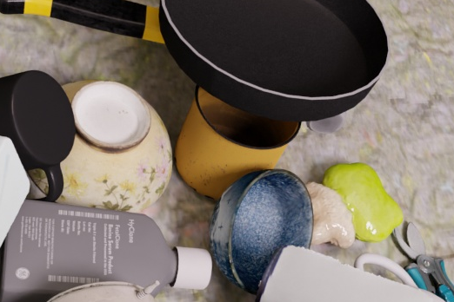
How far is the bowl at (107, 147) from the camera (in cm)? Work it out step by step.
Edge pixels: (114, 81), (114, 210)
Real size ≈ 11.7 cm
Size in the image = 210 - 81 = 129 px
Focal length ≈ 800 px
Distance from the camera = focal length * real size / size in the image = 800 * 11.7 / 129 = 72.6 cm
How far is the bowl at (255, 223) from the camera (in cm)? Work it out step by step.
Edge pixels: (252, 172), (252, 294)
Real size ≈ 11.2 cm
Size in the image = 294 - 172 = 122 px
Distance from the camera = focal length * real size / size in the image = 800 * 11.2 / 122 = 73.4 cm
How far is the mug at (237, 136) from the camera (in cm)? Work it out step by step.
Edge pixels: (180, 131), (276, 166)
Real size ≈ 9.7 cm
Size in the image = sqrt((276 - 180)^2 + (166 - 131)^2) = 102 px
Distance from the camera = focal length * real size / size in the image = 800 * 9.7 / 102 = 76.1 cm
